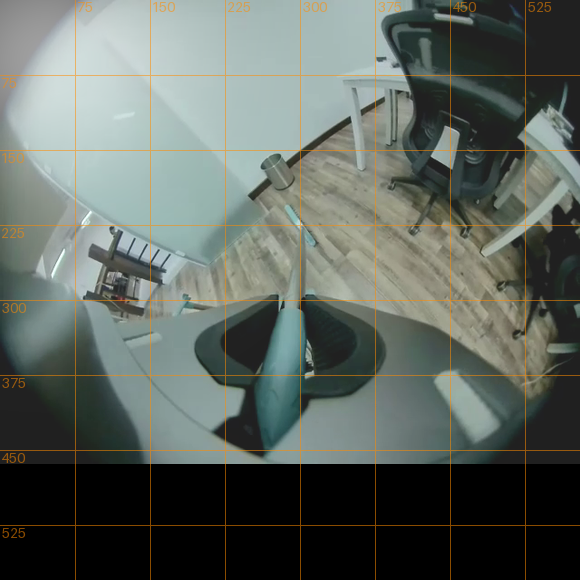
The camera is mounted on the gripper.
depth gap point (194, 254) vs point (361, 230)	298 mm
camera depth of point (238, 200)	1090 mm
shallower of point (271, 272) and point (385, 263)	point (385, 263)
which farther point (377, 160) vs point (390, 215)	point (377, 160)
